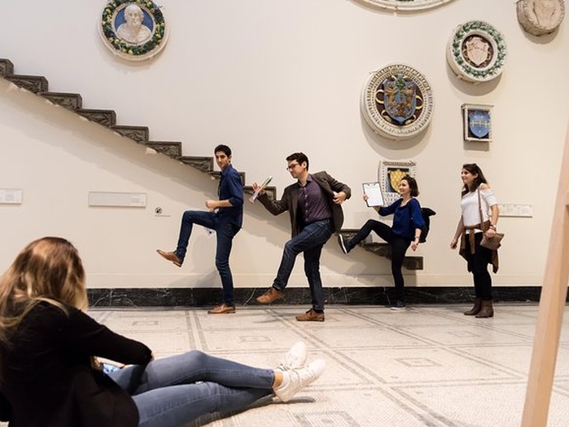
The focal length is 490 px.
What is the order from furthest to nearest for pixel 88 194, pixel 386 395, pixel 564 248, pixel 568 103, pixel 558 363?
pixel 568 103 > pixel 88 194 > pixel 558 363 > pixel 386 395 > pixel 564 248

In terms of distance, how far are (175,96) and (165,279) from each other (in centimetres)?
223

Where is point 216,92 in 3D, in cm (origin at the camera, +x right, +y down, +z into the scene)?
(-86, -151, 616)

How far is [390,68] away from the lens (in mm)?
6653

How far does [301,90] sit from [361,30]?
1204 mm

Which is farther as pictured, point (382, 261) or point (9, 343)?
point (382, 261)

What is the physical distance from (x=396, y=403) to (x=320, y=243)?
2525 mm

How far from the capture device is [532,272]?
278 inches

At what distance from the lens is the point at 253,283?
611 centimetres

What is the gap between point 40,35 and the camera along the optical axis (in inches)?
224

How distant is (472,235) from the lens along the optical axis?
538 centimetres

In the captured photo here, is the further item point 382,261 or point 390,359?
point 382,261

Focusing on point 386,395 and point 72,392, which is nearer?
point 72,392

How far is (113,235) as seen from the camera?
578 centimetres

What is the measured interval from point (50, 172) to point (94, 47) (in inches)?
62.7

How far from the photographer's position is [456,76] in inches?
274

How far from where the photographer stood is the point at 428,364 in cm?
318

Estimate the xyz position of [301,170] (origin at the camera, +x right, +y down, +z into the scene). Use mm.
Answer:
(168, -427, 4961)

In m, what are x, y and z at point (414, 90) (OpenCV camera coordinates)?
(1.74, -1.65, 6.73)

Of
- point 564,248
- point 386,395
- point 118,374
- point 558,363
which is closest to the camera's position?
point 564,248

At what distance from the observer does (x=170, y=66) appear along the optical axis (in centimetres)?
606

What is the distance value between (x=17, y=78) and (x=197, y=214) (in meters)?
2.55

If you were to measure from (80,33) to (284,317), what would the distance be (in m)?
4.11
